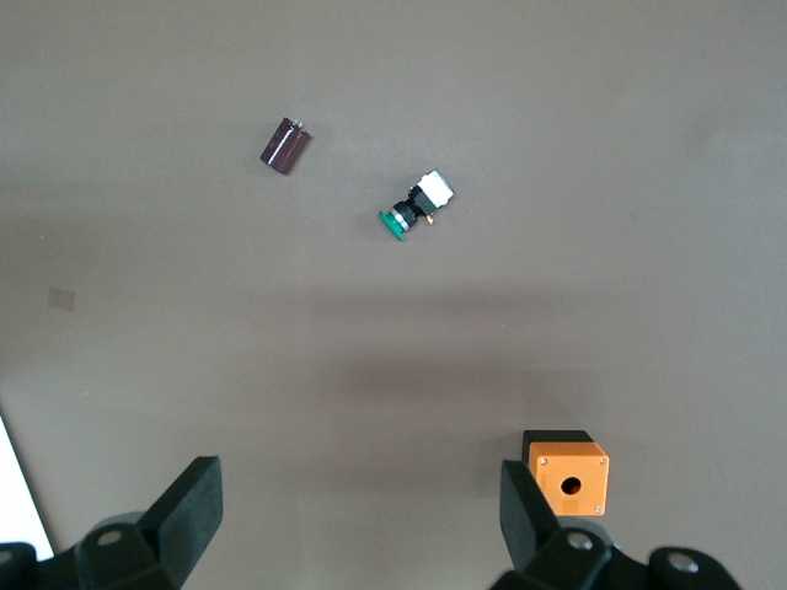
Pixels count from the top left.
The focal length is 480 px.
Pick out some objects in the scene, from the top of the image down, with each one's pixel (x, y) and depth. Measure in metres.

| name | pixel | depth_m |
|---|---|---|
| dark brown cylindrical capacitor | [289, 139] | 0.489 |
| orange control box | [572, 476] | 0.512 |

